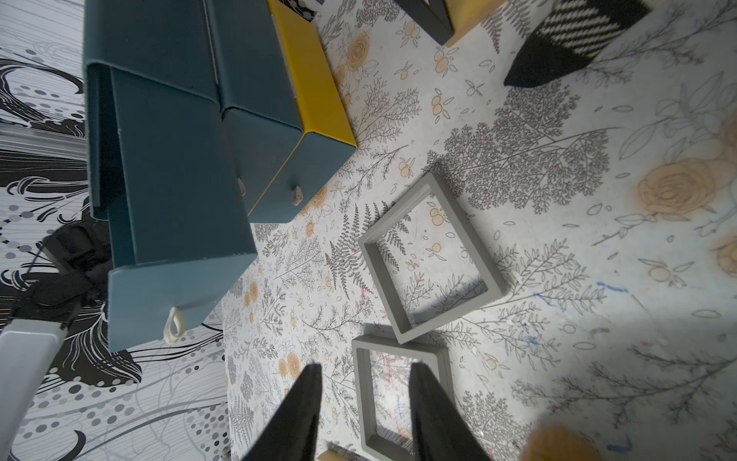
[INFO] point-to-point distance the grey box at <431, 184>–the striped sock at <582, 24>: 12.5cm
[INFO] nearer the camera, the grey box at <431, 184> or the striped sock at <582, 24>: the striped sock
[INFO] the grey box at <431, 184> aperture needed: 11.0cm
